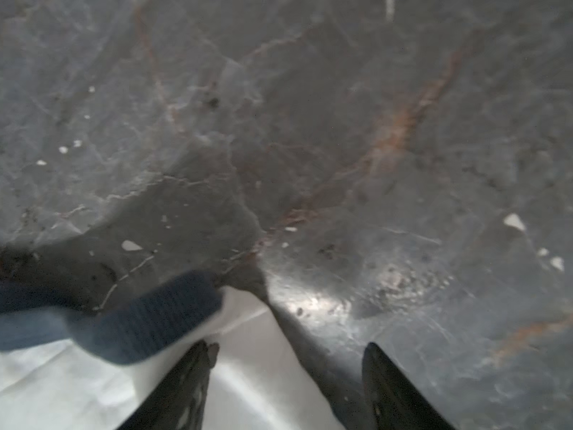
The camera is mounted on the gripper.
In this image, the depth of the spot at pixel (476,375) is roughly eleven centimetres.
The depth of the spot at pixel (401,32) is eight centimetres.
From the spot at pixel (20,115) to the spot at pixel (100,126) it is four centimetres.
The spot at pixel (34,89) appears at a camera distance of ten centimetres.
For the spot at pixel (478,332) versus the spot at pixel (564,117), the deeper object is the spot at pixel (478,332).
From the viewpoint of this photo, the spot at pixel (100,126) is ten centimetres away.
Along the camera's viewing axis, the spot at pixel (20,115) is ten centimetres out.
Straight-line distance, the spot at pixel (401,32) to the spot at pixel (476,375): fourteen centimetres.
